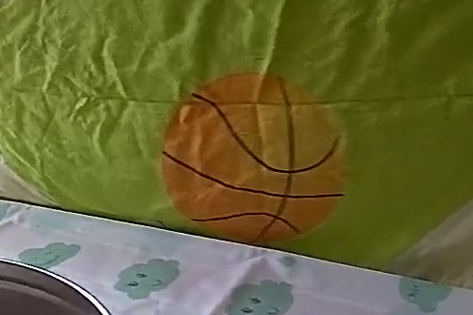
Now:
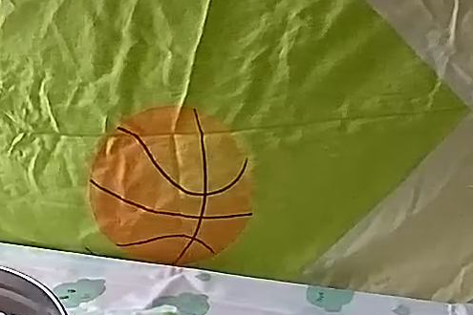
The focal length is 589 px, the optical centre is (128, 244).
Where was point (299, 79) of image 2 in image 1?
[400, 48]
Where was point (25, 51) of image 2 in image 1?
[85, 7]
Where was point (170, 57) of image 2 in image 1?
[251, 17]
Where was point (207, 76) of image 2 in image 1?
[295, 40]
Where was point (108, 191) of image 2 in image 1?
[183, 163]
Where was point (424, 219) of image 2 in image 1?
out of view
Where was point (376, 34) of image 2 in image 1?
out of view
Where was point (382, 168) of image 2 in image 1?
out of view
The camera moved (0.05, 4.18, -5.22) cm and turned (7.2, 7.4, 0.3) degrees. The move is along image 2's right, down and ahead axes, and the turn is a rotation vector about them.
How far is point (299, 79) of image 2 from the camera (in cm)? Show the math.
Match in image 1: (400, 48)
Lens distortion: too large to triangulate
Estimated depth ≈ 42.3 cm
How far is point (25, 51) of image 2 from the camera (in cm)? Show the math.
Match in image 1: (85, 7)
Lens distortion: too large to triangulate
Estimated depth ≈ 50.4 cm
